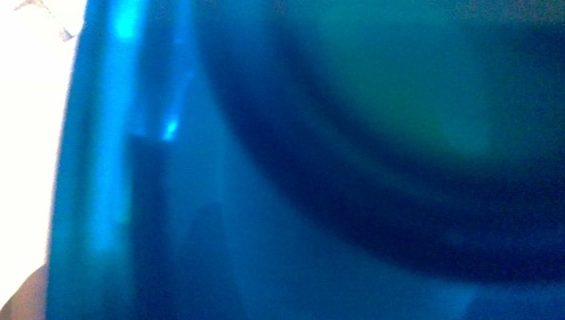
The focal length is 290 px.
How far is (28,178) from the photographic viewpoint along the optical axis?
24.2cm

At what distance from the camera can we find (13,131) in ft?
0.854

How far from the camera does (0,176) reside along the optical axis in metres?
0.244

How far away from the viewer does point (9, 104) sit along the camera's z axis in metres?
0.271

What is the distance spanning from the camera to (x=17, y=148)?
25.3 centimetres

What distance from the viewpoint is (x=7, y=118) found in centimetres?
26.6
